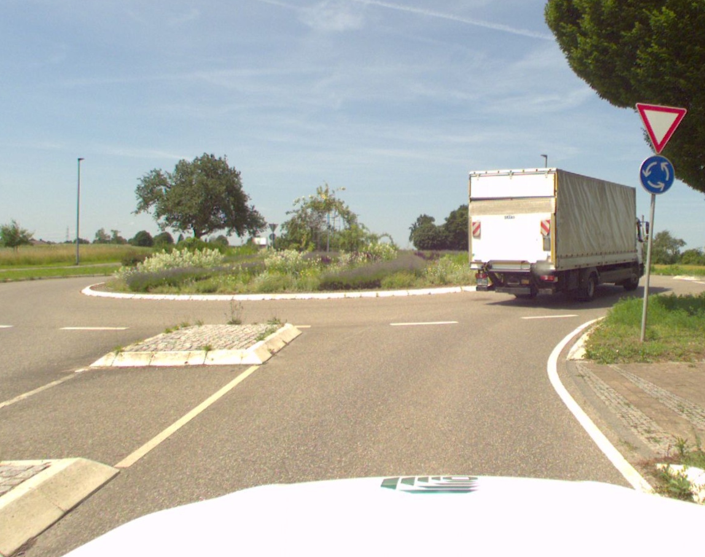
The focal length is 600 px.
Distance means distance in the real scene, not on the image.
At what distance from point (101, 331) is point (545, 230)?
1024 cm

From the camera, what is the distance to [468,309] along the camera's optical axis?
1494 cm

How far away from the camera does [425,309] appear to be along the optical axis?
1536 centimetres

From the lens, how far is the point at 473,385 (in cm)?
674

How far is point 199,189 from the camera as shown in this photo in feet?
224

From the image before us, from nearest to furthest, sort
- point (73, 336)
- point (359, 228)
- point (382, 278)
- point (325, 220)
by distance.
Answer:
point (73, 336), point (382, 278), point (359, 228), point (325, 220)

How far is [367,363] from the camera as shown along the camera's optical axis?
813cm

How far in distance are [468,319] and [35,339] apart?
27.7 feet

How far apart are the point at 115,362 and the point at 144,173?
64.8 meters

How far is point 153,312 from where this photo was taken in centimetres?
1609

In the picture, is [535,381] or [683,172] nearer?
[535,381]

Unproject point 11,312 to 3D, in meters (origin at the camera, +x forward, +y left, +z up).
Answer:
(17.20, 8.97, -0.86)

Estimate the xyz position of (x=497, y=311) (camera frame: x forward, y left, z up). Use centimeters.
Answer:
(1447, -364, -80)

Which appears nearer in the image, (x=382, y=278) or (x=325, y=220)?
(x=382, y=278)

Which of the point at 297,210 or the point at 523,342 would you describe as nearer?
the point at 523,342

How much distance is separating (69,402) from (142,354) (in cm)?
199

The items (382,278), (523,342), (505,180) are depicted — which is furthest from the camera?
(382,278)

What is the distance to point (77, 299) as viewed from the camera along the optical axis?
70.8 ft

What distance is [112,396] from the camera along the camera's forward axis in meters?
6.80

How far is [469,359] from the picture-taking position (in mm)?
8429

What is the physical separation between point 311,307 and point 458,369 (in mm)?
8937

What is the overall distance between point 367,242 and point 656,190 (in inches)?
815

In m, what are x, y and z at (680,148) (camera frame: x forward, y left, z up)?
(9.99, -5.91, 2.31)
